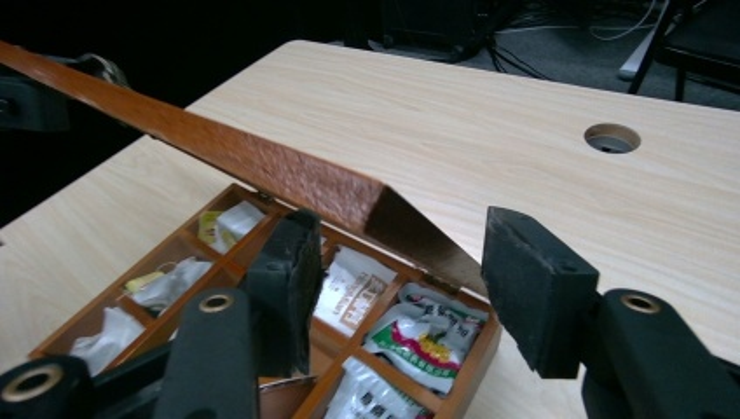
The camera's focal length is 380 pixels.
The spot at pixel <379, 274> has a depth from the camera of 27 centimeters.
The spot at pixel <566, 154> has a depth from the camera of 37 centimeters.
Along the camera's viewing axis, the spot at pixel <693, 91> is 132 centimeters out.
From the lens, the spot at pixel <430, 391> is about 20 centimeters away.
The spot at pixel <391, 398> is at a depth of 21 centimeters.
